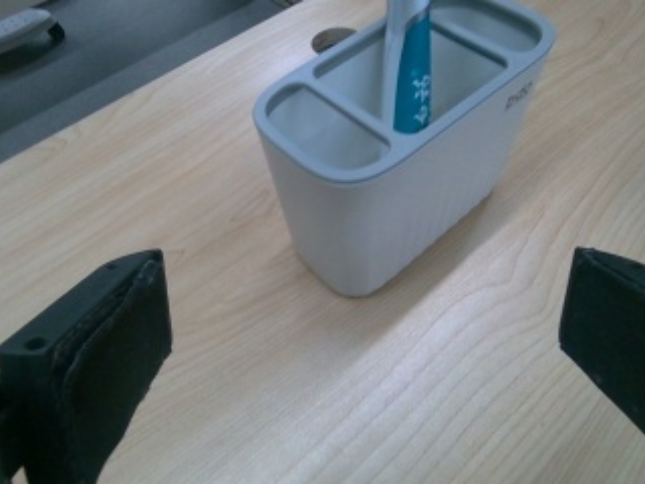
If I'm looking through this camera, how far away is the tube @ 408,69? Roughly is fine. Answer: About 21 centimeters
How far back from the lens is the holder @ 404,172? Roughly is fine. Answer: About 18 centimeters
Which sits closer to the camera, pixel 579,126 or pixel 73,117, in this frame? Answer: Pixel 579,126
